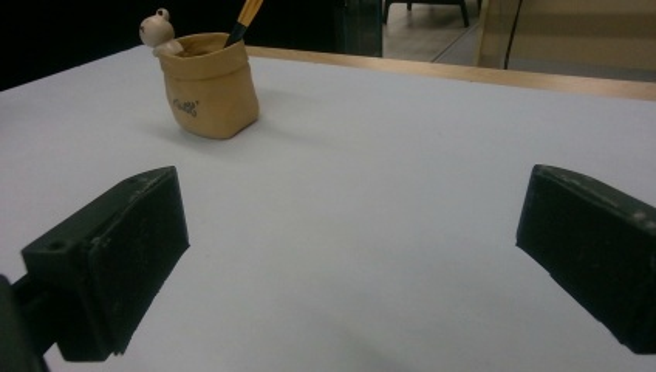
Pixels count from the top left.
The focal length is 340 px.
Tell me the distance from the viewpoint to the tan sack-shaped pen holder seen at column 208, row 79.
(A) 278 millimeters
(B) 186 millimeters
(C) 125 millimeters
(A)

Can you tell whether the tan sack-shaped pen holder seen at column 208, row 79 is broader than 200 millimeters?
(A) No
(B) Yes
(A)

